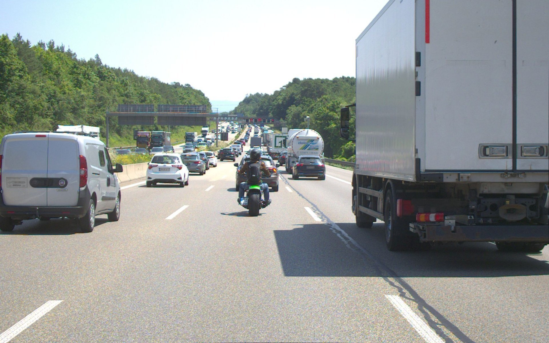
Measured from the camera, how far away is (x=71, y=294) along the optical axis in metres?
10.6

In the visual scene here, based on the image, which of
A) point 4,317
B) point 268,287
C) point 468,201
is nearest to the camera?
point 4,317

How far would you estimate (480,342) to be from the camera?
315 inches

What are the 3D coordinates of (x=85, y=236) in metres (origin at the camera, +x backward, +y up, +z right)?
(-17.49, -1.22, -3.34)

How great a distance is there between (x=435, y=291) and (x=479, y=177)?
1786 mm

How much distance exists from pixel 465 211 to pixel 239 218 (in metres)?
11.1

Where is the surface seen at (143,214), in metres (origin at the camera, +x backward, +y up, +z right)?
(-23.74, -1.12, -3.14)

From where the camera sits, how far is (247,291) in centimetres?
1091

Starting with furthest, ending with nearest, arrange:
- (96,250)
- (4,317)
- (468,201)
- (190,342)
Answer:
1. (96,250)
2. (468,201)
3. (4,317)
4. (190,342)

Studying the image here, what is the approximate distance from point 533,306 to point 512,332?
1.49 meters

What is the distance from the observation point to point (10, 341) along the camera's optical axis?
7.89 m

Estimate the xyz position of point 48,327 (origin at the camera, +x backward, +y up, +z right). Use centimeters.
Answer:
(-853, -138, -195)

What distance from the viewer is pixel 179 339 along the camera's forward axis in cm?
799

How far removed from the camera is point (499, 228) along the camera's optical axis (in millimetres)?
12961

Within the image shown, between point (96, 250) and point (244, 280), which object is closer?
point (244, 280)

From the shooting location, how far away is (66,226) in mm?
17443

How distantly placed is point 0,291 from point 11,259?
3345 mm

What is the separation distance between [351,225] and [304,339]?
12.9 meters

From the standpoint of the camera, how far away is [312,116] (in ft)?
237

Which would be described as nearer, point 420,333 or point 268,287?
point 420,333

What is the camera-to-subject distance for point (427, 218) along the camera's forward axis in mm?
14105

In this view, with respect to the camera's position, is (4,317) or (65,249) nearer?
(4,317)

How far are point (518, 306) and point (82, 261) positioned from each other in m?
6.37
